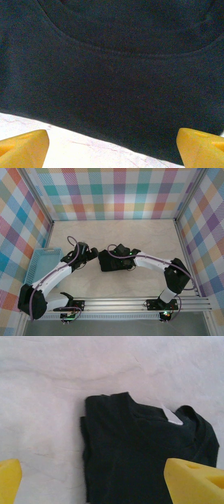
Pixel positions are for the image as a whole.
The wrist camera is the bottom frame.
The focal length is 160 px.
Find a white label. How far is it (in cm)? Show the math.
Pixel: (172, 416)
Edge pixels: (161, 408), (179, 425)
Span in pixels = √((179 − 161)² + (425 − 408)²) = 25 px
Actual span ≈ 4.1 cm
Depth = focal length × actual span ÷ span in pixels = 160 × 4.1 ÷ 25 = 26.2 cm
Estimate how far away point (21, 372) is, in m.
0.21
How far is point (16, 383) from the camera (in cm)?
20.4
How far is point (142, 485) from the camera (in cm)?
22.4
